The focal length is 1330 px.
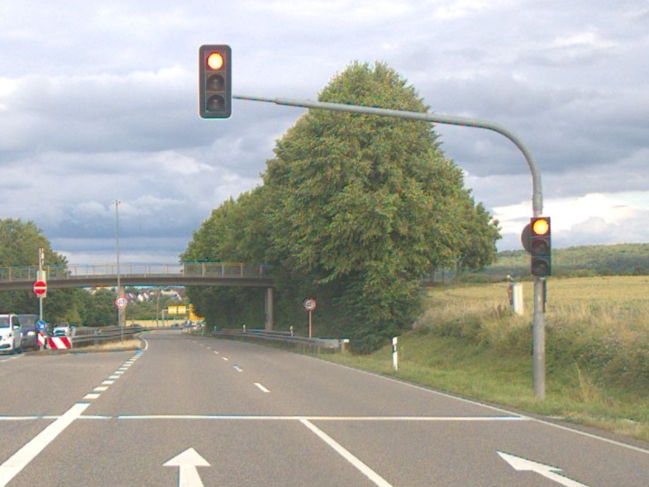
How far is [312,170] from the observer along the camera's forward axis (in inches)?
2538

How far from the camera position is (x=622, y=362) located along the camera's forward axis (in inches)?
1214

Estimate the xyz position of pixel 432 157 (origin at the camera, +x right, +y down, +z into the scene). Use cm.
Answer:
(526, -401, 6673)

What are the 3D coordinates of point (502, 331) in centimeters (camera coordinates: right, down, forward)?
(568, 272, 4352)

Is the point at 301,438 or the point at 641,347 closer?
the point at 301,438

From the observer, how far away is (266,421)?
19722 mm

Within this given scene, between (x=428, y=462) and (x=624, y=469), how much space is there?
2.01 metres

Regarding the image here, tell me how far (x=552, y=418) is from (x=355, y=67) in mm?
49957

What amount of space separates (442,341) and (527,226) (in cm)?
2628

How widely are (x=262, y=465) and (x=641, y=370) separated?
17.1 metres

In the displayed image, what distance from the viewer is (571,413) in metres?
22.7

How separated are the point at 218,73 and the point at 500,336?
61.8 feet

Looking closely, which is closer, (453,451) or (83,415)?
(453,451)

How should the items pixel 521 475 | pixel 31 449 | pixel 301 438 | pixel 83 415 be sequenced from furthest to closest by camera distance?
pixel 83 415, pixel 301 438, pixel 31 449, pixel 521 475

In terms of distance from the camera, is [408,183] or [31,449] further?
[408,183]

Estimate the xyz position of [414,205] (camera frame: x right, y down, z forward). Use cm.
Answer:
(416, -167, 6321)

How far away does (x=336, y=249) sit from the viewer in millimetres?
63999

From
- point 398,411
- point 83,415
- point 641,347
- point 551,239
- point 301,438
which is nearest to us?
point 301,438

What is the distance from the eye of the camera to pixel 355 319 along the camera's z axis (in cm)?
6558

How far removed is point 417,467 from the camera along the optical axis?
13.8m

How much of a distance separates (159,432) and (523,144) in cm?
1193

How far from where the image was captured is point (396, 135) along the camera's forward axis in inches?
2572

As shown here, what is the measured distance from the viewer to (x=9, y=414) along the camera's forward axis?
2084 centimetres
